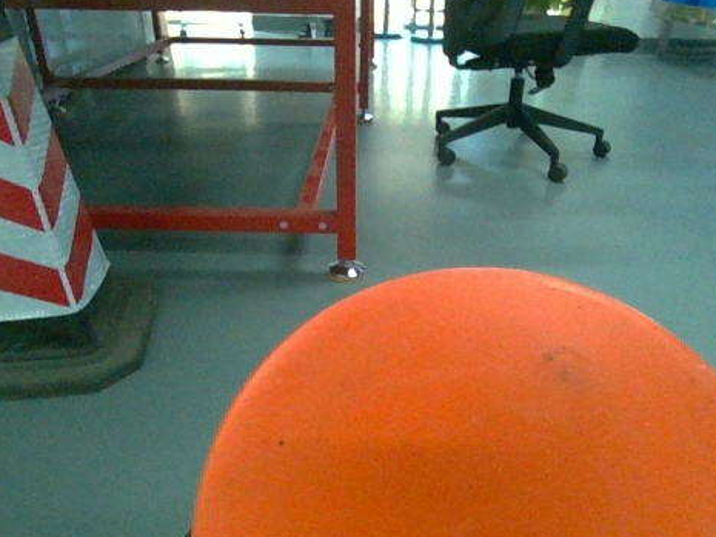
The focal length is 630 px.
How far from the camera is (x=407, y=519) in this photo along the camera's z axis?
61 millimetres

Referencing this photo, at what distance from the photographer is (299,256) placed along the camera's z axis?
1.501 meters

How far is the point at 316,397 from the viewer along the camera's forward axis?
2.77 inches

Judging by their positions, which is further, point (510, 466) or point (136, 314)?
point (136, 314)

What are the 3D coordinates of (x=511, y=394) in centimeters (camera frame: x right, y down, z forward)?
(1.7, 1.4, 6.7)

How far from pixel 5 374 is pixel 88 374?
133mm

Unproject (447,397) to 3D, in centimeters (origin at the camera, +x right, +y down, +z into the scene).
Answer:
(1.0, 1.4, 6.8)

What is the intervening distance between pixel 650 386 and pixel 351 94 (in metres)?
1.187

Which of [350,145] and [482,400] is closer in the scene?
[482,400]

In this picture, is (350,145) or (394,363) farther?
(350,145)

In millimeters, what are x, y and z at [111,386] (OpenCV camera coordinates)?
(-416, 201, 1051)

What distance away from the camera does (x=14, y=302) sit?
3.415ft

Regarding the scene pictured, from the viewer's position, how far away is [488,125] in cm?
219.2

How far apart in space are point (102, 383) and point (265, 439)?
3.526 feet

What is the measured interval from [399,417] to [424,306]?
0.050 feet

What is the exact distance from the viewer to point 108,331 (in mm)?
1132

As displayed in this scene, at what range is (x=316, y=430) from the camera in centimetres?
6.8

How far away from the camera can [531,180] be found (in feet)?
6.609

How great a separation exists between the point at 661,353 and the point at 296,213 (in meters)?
1.305

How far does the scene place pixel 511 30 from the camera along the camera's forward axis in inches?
74.91
